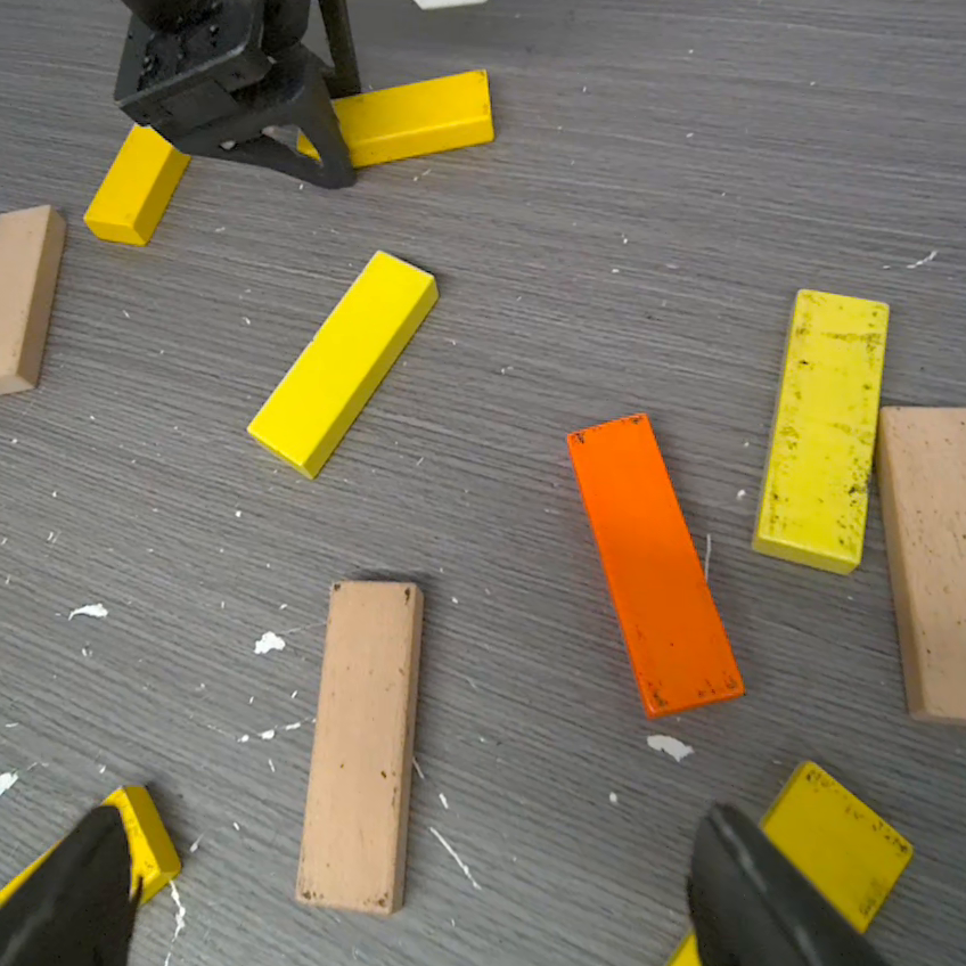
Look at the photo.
Query: Compare the speckled yellow block seen at (810, 523) with the lime-yellow block seen at (362, 337): which one is closer to the camera?
Result: speckled yellow block
Query: What's your best estimate of how long the speckled yellow block seen at (810, 523) is, in millimetres?
Result: 89
Query: Is the orange block seen at (651, 561) small enough across to fit a 10 mm opening? (Y/N)
Result: N.
Query: how far between the speckled yellow block seen at (810, 523) and the orange block seen at (651, 561)
I need it in millimetres.
Result: 49
